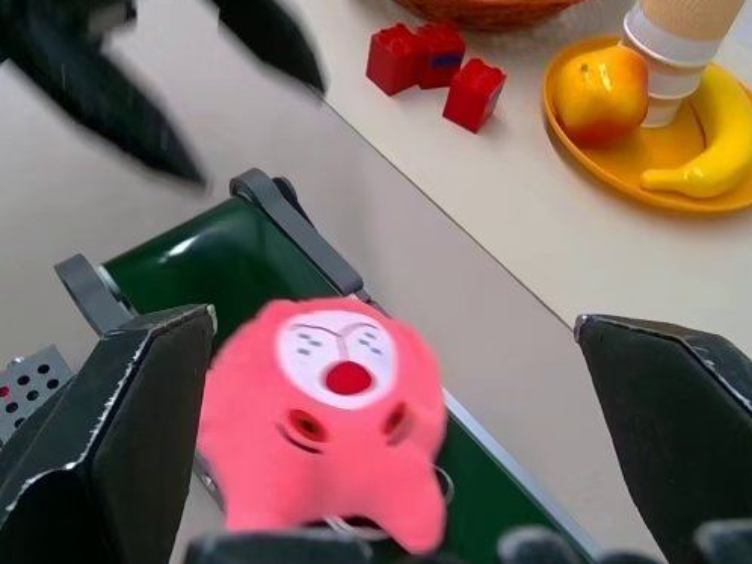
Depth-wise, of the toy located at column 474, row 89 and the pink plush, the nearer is the pink plush.
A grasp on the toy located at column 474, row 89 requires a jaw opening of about 3.5 centimeters.
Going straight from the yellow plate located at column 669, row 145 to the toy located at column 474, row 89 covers 16.5 centimeters.
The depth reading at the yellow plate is 46.4 centimeters.
